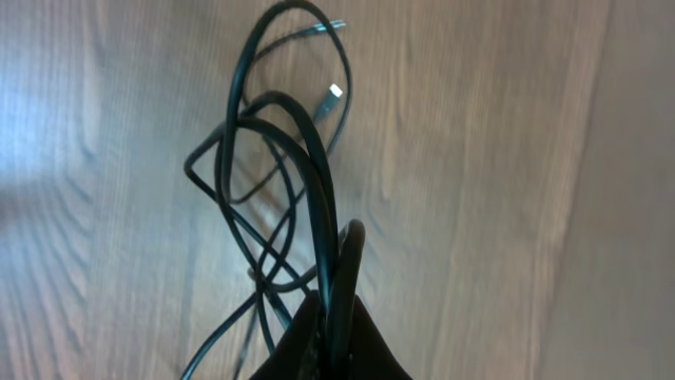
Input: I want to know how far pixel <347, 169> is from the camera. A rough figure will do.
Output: 36 cm.
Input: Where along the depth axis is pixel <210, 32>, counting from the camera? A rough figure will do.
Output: 31 cm.
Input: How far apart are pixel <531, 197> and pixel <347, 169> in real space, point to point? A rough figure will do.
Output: 24 cm.
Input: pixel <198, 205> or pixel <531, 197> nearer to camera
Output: Pixel <198, 205>.
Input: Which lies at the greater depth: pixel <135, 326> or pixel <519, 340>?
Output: Pixel <519, 340>.
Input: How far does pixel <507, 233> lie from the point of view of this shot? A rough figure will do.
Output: 42 cm.
